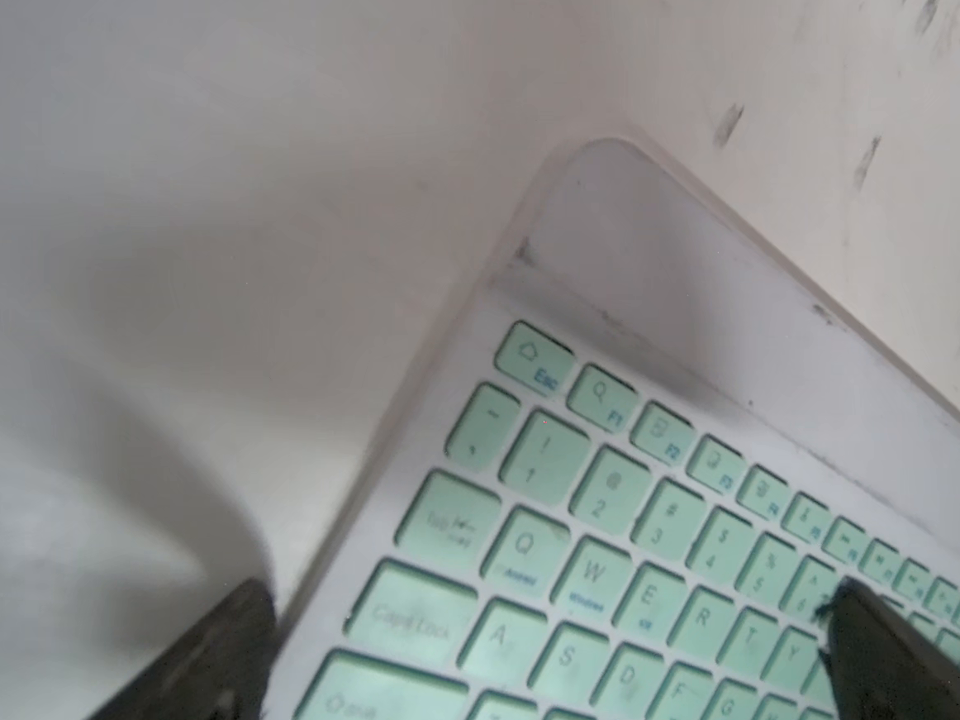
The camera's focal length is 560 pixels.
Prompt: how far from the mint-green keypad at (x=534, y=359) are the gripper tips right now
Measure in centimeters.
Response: 4.0 cm

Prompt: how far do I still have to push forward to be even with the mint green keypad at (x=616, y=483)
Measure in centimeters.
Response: 2.4 cm

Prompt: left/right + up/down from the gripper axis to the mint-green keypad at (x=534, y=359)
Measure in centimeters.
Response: left: 0.3 cm, then up: 3.1 cm

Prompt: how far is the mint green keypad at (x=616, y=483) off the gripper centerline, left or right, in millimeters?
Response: right: 14 mm

